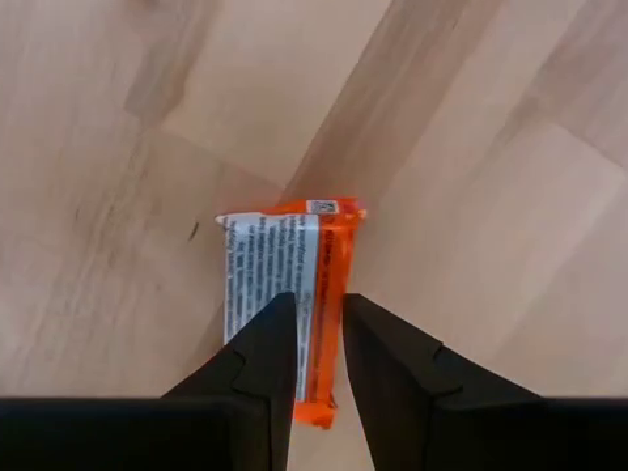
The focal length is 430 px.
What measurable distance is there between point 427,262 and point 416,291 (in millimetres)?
10

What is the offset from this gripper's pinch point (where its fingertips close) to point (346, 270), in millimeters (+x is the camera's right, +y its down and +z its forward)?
(7, -11, 2)

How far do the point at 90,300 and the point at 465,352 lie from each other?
125mm

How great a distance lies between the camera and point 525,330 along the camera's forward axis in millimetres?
155

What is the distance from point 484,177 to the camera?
132 millimetres

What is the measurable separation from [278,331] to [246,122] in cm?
5.9

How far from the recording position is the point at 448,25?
11.5cm

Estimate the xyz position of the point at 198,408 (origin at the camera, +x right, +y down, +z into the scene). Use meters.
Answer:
(-0.009, 0.014, 0.033)

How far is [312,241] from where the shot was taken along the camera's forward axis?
107 mm

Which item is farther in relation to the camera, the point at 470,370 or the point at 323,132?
the point at 323,132

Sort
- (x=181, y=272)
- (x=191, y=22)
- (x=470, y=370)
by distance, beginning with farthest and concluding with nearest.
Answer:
(x=181, y=272) > (x=191, y=22) > (x=470, y=370)

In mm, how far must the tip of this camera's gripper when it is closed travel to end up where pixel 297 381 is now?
23

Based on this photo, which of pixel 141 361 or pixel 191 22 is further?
pixel 141 361

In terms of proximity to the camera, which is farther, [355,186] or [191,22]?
[355,186]

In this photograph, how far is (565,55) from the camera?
0.408ft

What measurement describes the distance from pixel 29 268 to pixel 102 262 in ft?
0.067

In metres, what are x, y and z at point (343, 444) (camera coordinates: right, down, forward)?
(0.011, 0.077, 0.156)

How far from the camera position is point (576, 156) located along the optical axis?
13.6 centimetres

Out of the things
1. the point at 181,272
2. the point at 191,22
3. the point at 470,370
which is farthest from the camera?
the point at 181,272

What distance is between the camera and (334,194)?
12.4 cm

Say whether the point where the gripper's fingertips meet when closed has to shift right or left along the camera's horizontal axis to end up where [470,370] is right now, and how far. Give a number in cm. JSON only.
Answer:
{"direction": "right", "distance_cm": 2.3}

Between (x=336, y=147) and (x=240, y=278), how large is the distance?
4.5cm

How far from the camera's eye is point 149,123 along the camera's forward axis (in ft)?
0.352

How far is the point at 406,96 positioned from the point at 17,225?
0.368ft

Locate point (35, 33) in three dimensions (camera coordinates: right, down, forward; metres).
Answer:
(-0.066, -0.048, 0.095)

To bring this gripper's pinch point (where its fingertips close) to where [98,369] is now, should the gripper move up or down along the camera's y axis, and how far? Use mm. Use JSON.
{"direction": "down", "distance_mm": 22}

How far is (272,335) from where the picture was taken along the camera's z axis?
7.8cm
